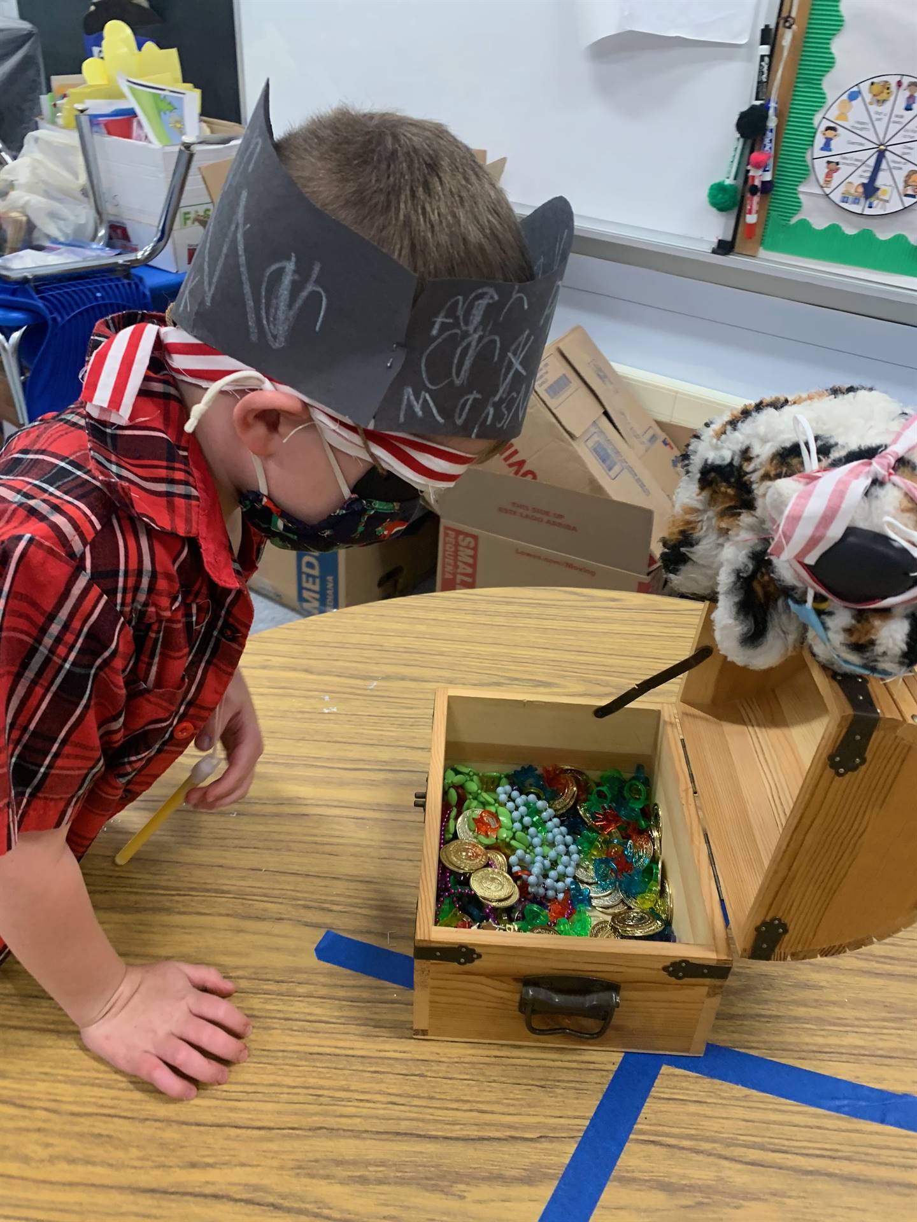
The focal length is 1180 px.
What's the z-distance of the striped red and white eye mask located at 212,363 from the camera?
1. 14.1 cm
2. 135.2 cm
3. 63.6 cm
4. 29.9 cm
3. 63.6 cm
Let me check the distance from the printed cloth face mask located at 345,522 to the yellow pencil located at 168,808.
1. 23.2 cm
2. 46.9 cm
1. 23.2 cm
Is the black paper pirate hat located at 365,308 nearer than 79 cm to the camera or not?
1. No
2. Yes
2. Yes
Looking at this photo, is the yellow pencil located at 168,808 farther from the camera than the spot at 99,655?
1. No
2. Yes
2. Yes
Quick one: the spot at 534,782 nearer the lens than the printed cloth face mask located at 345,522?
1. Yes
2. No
2. No
